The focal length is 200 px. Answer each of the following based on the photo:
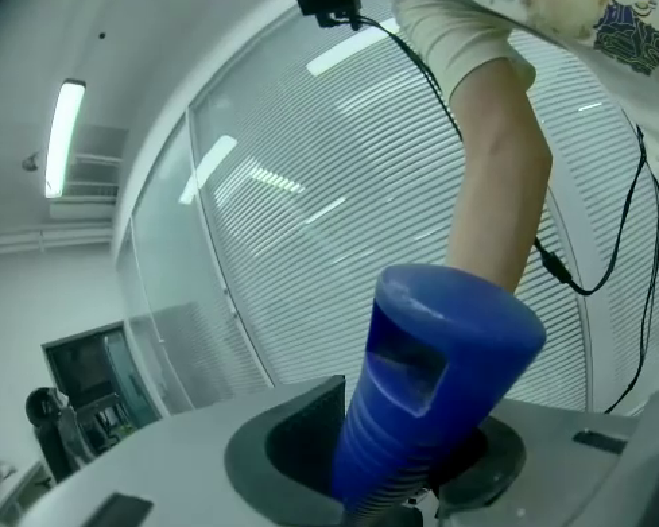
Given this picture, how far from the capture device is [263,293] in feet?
2.758

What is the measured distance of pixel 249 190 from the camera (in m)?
0.831

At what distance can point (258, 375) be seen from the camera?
91.6cm

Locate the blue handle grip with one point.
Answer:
(440,376)

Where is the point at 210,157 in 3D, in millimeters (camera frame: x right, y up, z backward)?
(-619, 542, -954)

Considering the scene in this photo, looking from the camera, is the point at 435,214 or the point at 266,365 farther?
the point at 266,365

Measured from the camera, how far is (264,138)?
30.80 inches

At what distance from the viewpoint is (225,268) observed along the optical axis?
3.076 ft

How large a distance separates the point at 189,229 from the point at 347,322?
100.2 cm

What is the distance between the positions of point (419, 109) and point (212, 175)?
3.135ft

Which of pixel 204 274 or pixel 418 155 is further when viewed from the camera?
pixel 204 274

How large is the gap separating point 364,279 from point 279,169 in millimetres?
525

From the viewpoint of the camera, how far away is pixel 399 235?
0.577 meters

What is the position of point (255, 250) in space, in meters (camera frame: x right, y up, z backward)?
(-0.305, 0.057, -0.839)

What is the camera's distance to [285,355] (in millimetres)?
827

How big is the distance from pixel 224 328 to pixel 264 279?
0.412 m

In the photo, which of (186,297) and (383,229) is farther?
(186,297)

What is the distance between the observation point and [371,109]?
1.906 feet
